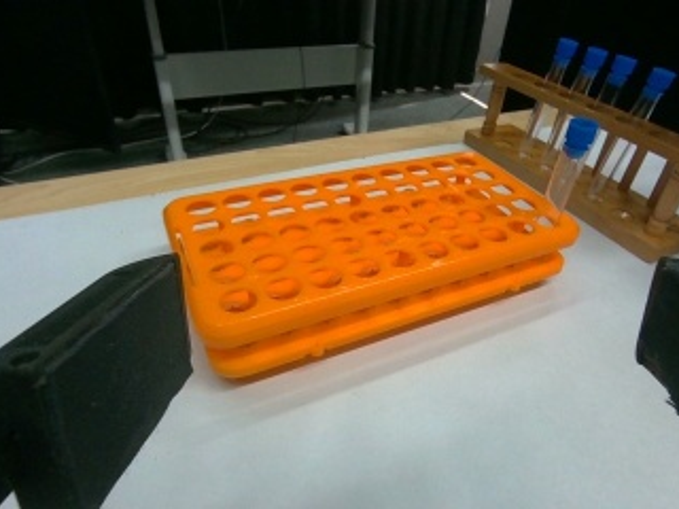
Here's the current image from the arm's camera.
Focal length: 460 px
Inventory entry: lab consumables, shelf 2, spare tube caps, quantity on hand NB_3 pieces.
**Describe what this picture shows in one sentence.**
An orange plastic test tube rack sits on a white surface between two dark gripper fingers, with a wooden rack and clear tubes with blue caps to the right.

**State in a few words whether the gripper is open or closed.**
The gripper is open.

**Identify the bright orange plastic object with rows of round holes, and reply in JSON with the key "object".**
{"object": "test tube rack"}

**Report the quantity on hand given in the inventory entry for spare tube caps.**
The quantity on hand is NB_3 pieces.

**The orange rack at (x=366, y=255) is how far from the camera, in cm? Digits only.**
25.7

